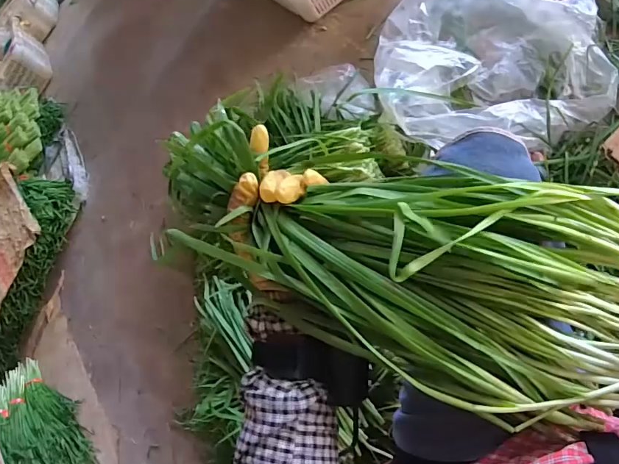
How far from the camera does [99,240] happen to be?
4.684ft

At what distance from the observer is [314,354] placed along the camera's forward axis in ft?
1.214

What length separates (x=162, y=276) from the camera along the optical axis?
1202 mm

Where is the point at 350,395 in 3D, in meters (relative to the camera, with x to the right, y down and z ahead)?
(0.030, 0.135, 0.360)

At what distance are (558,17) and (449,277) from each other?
0.825 metres

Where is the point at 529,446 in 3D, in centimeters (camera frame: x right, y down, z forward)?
(18.0, 18.4, 32.0)

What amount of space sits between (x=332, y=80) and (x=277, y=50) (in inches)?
12.44

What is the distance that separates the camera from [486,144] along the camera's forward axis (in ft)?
1.192

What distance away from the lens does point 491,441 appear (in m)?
0.334

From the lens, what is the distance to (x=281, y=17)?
1.231 meters

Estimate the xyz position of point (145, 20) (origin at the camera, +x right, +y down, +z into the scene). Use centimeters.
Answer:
(-71.5, -82.2, 156.8)

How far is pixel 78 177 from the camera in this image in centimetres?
152.0

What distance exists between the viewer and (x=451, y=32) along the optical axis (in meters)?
0.994

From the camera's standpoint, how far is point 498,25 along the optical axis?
37.25 inches
